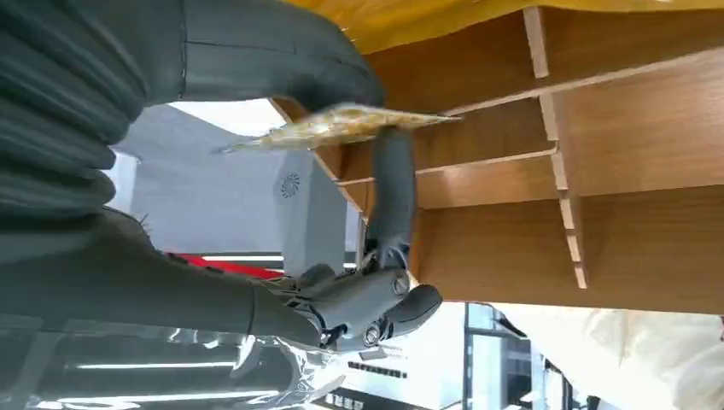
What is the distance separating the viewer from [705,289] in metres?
0.170

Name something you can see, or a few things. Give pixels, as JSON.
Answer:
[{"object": "card", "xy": [341, 125]}]

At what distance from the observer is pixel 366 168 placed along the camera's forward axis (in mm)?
180

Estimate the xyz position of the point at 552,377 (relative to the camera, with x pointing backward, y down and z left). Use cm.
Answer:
(-171.1, 79.2, -88.8)

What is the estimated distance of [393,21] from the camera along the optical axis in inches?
4.96

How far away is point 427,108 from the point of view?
135 millimetres

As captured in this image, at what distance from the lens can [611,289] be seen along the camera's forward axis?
19.0 centimetres

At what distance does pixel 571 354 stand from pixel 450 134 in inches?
21.63

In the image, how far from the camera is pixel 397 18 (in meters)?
0.125

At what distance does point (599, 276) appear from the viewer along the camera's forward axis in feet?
0.638

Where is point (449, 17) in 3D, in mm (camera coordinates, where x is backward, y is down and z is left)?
(-114, -59, -27)

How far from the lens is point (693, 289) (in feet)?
0.565
